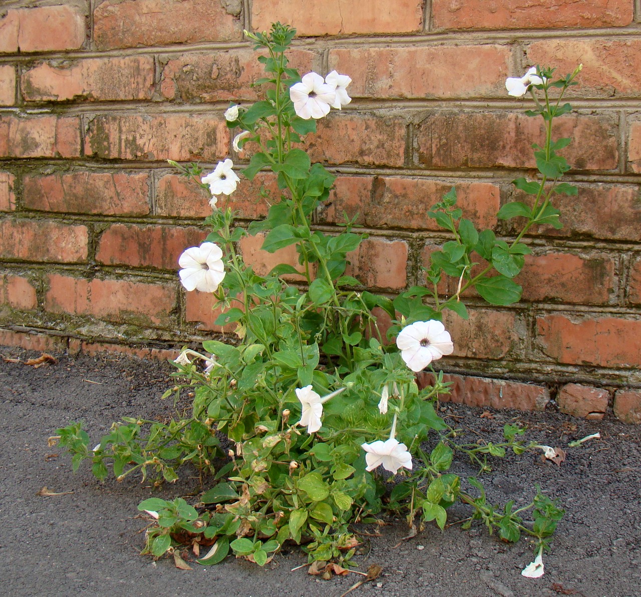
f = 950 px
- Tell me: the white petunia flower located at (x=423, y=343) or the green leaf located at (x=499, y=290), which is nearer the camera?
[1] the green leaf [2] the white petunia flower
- 2
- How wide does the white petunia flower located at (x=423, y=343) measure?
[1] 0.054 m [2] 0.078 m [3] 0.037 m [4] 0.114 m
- 1
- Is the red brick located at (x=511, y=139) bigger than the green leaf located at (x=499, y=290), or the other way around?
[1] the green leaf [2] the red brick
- 2
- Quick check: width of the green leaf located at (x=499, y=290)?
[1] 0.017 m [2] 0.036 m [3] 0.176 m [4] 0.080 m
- 2
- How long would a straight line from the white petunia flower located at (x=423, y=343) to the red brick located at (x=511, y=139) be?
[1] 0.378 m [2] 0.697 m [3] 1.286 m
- 1
